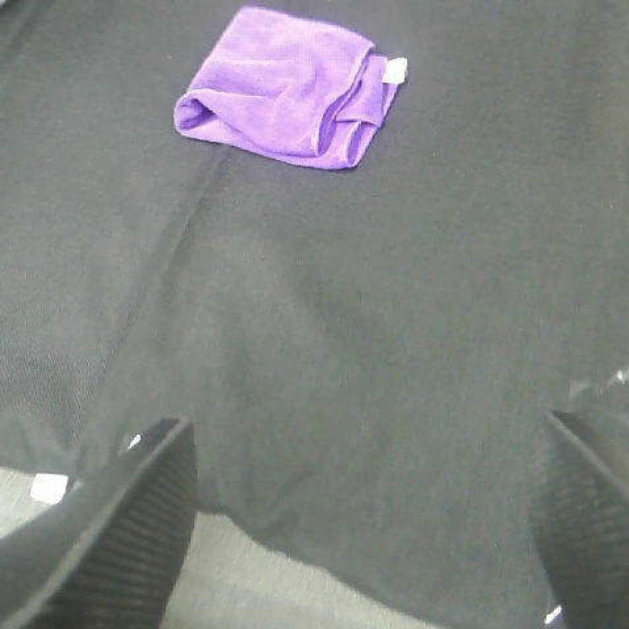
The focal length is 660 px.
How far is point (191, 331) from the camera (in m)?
0.485
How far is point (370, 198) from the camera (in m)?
0.521
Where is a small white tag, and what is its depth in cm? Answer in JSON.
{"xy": [398, 66], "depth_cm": 57.5}
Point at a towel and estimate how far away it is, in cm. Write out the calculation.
Location: (293, 91)
Edges: (202, 65), (386, 113)
Span in the image = √((386 - 202)² + (113 - 65)²) = 190 px
True span ≈ 16.9 cm
Distance = focal length × true span / span in the image = 660 × 16.9 / 190 = 58.7 cm
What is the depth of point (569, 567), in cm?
10.3
